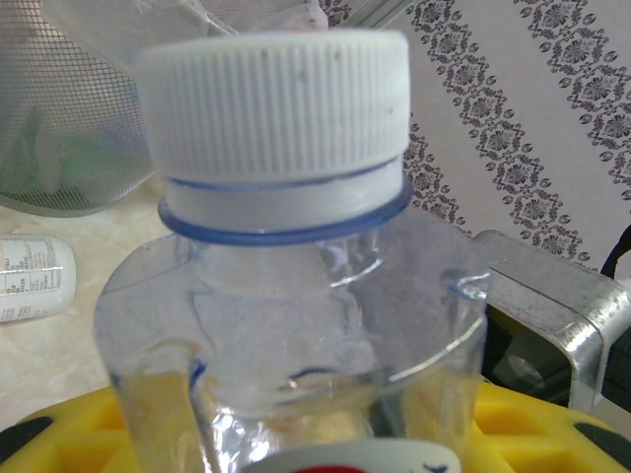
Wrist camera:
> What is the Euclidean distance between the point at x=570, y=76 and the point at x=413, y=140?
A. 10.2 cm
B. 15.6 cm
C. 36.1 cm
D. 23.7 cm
D
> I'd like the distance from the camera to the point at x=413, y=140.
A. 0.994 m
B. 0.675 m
B
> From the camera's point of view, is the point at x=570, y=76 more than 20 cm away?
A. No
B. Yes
B
